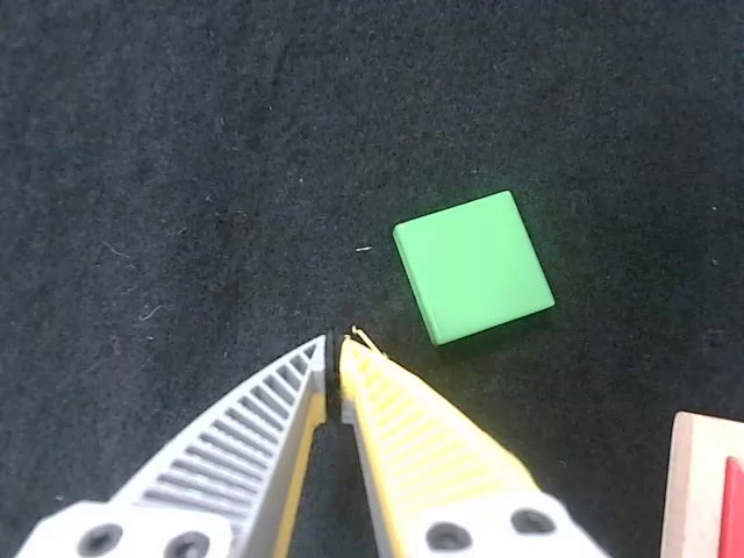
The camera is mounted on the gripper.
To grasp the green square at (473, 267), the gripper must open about 35 millimeters.
